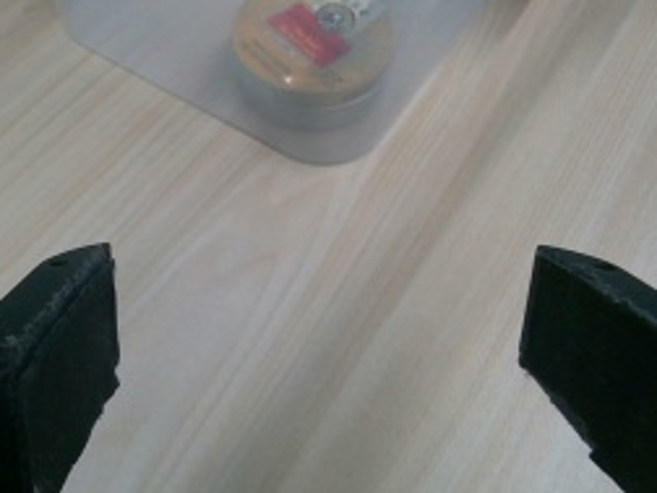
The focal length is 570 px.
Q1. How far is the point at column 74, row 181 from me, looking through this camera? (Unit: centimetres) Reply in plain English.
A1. The camera sees the point at column 74, row 181 at a depth of 22.7 cm.

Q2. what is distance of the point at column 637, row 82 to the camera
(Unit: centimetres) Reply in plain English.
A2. The distance between the lens and the point at column 637, row 82 is 26.9 cm.

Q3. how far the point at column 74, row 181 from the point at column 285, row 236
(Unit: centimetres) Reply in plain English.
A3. Straight-line distance, the point at column 74, row 181 to the point at column 285, row 236: 9.2 cm.

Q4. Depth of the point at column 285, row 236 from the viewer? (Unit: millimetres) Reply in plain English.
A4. Relative to the camera, the point at column 285, row 236 sits at a depth of 221 mm.

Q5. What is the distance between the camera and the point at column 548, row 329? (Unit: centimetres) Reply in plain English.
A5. The range from the camera to the point at column 548, row 329 is 9.6 cm.

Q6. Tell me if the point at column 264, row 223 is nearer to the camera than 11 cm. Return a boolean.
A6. false

